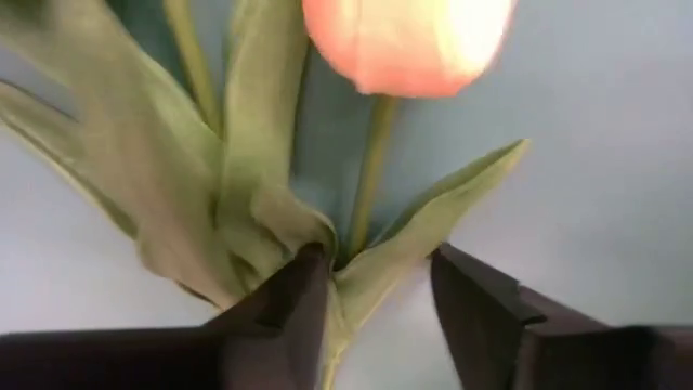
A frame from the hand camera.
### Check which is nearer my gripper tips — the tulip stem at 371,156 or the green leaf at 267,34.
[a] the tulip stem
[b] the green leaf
a

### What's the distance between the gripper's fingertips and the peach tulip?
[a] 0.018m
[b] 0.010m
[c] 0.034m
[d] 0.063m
d

